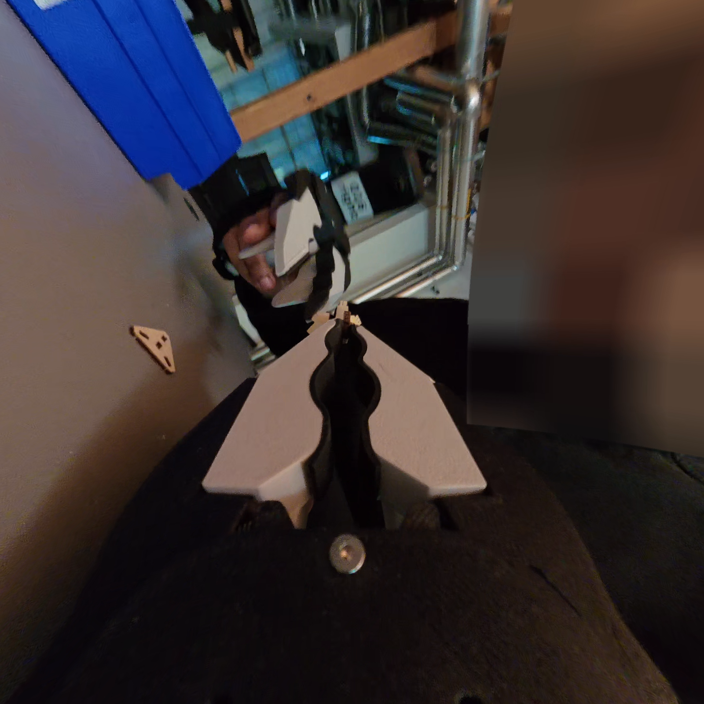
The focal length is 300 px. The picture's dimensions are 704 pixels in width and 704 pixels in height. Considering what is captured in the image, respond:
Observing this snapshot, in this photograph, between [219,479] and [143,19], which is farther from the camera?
[143,19]

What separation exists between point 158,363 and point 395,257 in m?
3.52

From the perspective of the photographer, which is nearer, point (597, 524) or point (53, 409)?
point (53, 409)

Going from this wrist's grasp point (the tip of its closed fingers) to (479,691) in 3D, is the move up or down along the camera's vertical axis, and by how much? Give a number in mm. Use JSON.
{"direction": "down", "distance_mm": 57}

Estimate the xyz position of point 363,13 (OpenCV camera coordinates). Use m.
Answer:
(0.113, -3.305, 2.880)

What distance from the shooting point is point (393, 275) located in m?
3.56

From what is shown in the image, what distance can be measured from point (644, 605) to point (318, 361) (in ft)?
0.85

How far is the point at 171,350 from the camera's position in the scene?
17.1 cm

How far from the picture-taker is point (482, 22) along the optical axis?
79.54 inches

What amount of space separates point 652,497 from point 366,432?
0.27 meters

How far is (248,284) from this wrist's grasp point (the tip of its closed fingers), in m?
0.20

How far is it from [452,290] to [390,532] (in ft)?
11.51

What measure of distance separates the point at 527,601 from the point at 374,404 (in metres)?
0.06

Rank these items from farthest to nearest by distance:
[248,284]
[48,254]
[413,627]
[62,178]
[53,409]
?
1. [248,284]
2. [62,178]
3. [48,254]
4. [53,409]
5. [413,627]

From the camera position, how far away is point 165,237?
266 mm

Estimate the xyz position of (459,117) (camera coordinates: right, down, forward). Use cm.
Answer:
(81.6, -177.9, 224.1)

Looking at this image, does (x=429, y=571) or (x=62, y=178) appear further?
(x=62, y=178)

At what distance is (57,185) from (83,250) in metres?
0.04

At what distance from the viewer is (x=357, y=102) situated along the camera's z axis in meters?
3.50

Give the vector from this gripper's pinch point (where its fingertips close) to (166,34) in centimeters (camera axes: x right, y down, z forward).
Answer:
(-14.5, -23.3, 7.8)

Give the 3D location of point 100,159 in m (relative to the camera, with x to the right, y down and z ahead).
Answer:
(-0.187, -0.143, 0.220)

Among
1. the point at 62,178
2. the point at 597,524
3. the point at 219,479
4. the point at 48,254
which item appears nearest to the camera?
the point at 219,479

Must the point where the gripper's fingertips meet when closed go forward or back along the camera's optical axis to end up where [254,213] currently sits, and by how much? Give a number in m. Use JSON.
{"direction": "forward", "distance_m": 0.107}

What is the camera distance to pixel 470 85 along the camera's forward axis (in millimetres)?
2096

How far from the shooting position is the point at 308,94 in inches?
89.63

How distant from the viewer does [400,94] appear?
2.72 meters

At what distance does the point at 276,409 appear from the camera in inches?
3.31
